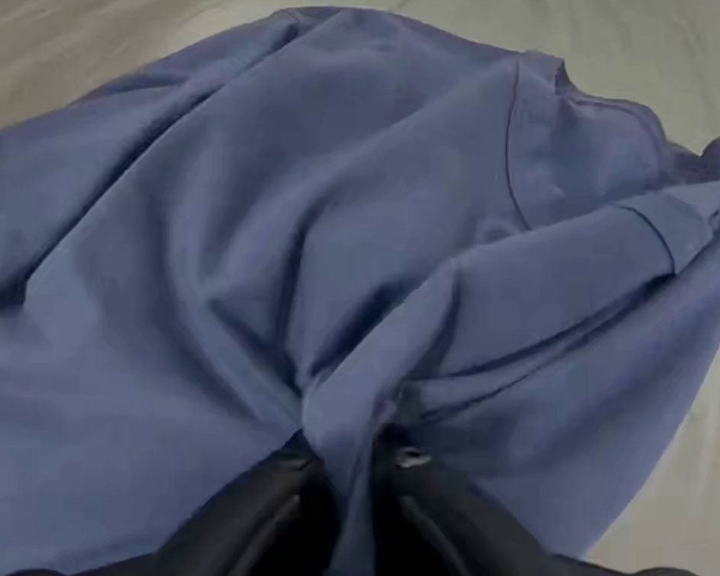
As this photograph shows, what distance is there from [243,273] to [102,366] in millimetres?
44

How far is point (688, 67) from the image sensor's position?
0.242 m

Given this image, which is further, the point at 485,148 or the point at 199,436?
the point at 485,148

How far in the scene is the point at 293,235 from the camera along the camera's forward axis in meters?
0.109

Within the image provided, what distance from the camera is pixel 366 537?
0.086 metres

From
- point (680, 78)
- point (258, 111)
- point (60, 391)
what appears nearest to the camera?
point (60, 391)

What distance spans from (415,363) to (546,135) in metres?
0.113

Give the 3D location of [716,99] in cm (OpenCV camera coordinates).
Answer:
(26.7, -13.3, 22.8)

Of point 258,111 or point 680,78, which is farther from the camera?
point 680,78

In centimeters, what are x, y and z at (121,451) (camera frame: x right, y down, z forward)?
(-5.8, 4.1, 9.1)

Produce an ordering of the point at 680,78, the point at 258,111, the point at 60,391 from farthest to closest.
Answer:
the point at 680,78
the point at 258,111
the point at 60,391

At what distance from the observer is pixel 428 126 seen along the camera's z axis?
0.131m

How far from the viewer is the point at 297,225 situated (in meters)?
0.110

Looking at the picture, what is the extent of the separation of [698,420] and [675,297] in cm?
5.4

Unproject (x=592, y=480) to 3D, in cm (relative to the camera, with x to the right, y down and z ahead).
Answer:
(6.3, 5.3, 10.1)

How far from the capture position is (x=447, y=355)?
0.335 feet

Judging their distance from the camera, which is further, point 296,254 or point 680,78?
point 680,78

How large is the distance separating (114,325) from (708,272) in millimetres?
176

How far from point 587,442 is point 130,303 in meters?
0.127

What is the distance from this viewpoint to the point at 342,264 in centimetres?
10.7

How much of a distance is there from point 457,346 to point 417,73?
11.0 centimetres

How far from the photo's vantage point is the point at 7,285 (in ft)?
0.338

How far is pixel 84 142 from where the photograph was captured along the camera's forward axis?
12.0 centimetres
